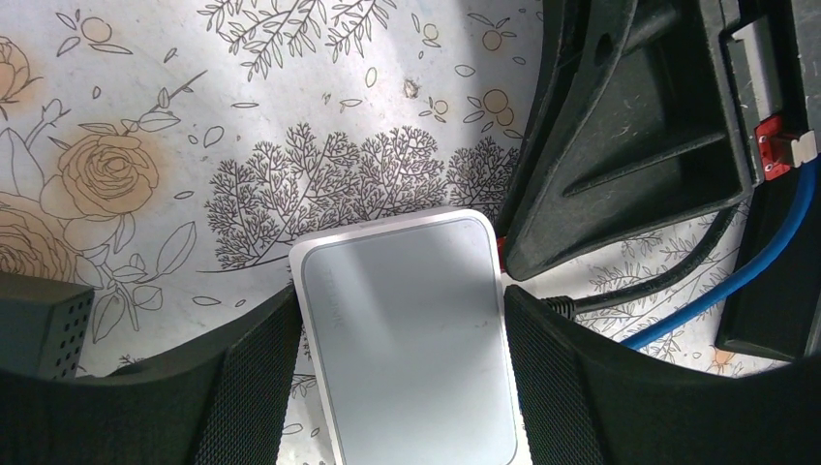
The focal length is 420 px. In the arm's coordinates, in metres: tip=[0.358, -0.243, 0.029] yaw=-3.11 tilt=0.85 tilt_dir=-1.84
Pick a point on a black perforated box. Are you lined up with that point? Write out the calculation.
Black perforated box: pixel (44, 304)
Going straight down, the gripper lands at: (406, 289)
Gap right in the picture ≈ -0.101 m
Gap up in the picture ≈ 0.004 m
Picture right, in the arm's axes = (cos(yaw), sin(yaw)) = (cos(-3.11), sin(-3.11)) = (-1.000, -0.032)
Picture up, in the arm's axes = (-sin(yaw), cos(yaw)) = (0.032, -1.000)
Move = gap right × picture right + gap up × picture up = -0.101 × (-1.000, -0.032) + 0.004 × (0.032, -1.000) = (0.101, -0.001) m
New position = tip + move = (0.358, -0.243) + (0.101, -0.001) = (0.459, -0.244) m
Distance to move = √(0.101² + (-0.001)²) = 0.101 m
Lined up (within 0.02 m)? 0.101 ≥ 0.02, so no
